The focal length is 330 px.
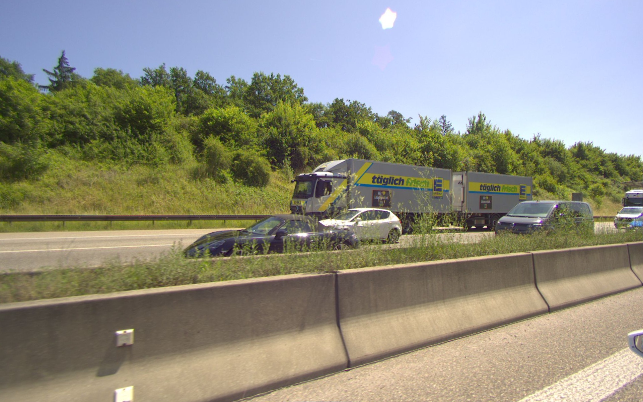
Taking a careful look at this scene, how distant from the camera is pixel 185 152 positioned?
1084 inches

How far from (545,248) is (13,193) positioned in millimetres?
24395

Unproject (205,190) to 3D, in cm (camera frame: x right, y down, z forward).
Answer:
(-892, -93, 2471)

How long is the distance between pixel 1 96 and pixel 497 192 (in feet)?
118

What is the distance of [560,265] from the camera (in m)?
5.38

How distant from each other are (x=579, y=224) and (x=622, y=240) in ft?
3.79

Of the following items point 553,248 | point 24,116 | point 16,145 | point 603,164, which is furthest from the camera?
point 603,164

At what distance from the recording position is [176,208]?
22.2 m

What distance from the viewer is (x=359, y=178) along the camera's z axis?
55.5ft

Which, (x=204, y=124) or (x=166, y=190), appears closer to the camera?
(x=166, y=190)

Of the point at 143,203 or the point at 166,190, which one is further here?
the point at 166,190

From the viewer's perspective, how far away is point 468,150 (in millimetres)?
53536

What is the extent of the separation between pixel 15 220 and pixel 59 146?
9.42m

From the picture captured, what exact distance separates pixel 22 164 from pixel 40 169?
0.88 meters

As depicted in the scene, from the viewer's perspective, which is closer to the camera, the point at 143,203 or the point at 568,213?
the point at 568,213

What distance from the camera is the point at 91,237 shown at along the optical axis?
1282 cm

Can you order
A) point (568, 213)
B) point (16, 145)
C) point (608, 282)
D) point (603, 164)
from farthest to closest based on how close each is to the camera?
point (603, 164) → point (16, 145) → point (568, 213) → point (608, 282)

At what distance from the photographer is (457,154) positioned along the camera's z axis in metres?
46.7

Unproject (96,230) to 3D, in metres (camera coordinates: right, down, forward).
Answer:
(-10.59, 1.20, 15.34)

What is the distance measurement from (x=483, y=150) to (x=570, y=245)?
52.6 m

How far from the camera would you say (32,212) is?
1567cm

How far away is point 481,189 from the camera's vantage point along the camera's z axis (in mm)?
21891

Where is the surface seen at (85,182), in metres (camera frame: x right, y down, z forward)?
(-15.60, -1.30, 21.62)
